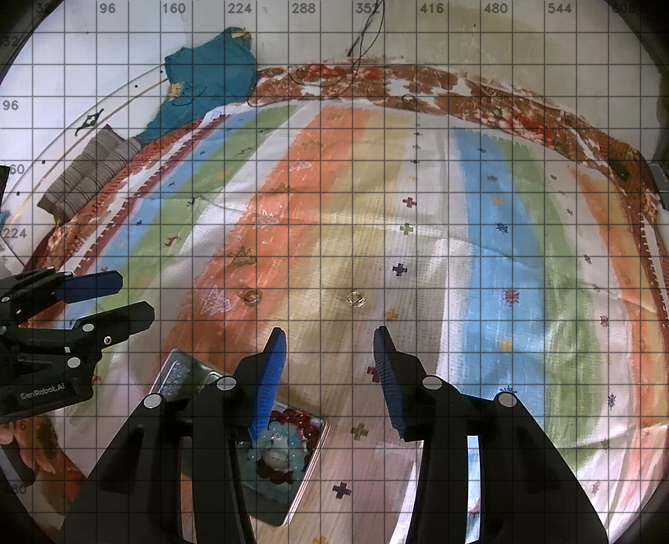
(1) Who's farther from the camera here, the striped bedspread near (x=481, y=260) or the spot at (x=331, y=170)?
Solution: The spot at (x=331, y=170).
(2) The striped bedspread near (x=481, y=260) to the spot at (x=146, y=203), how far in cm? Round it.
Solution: Around 58 cm.
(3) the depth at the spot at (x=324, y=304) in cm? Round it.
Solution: Around 27 cm.
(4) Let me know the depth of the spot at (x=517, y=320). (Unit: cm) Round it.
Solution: Around 23 cm.
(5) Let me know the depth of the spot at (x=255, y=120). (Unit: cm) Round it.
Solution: Around 55 cm.
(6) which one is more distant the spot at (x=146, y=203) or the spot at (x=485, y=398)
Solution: The spot at (x=146, y=203).
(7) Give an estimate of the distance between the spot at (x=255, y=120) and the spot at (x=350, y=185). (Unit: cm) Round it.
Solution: Around 39 cm.
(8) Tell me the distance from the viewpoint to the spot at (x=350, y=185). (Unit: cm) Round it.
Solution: Around 37 cm.
